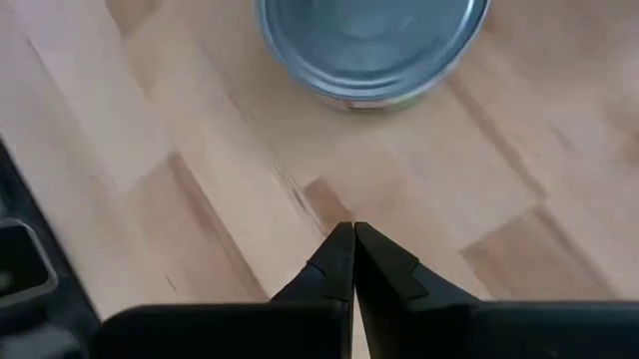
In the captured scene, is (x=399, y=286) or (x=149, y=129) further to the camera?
(x=149, y=129)

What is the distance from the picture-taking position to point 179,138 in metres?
0.173

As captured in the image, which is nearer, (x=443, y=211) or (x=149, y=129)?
(x=443, y=211)

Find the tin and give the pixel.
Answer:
(374,45)

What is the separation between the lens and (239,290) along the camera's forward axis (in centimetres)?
16.6

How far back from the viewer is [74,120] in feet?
0.610

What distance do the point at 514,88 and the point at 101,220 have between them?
224mm

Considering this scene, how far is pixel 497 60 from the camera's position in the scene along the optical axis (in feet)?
0.468

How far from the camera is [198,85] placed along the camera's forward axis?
0.170 metres

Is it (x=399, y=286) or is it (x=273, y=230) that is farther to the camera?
(x=273, y=230)

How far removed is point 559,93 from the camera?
0.452 ft

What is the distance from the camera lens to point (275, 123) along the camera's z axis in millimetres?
162

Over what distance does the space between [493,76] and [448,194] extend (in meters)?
0.056

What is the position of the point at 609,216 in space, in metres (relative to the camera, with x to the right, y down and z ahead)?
(0.119, 0.015, 0.134)

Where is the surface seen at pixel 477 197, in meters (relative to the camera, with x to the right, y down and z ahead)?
(0.068, 0.008, 0.144)

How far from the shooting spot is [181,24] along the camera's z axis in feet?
0.566

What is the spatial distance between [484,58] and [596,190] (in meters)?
0.074

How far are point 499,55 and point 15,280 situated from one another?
0.829ft
